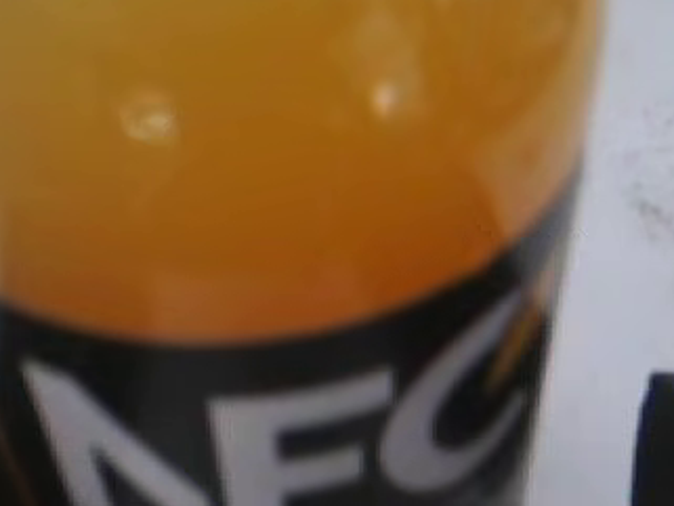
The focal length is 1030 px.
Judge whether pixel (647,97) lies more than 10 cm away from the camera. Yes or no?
yes
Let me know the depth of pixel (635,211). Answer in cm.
23.3 cm
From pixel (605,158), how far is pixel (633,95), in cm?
2.6 cm
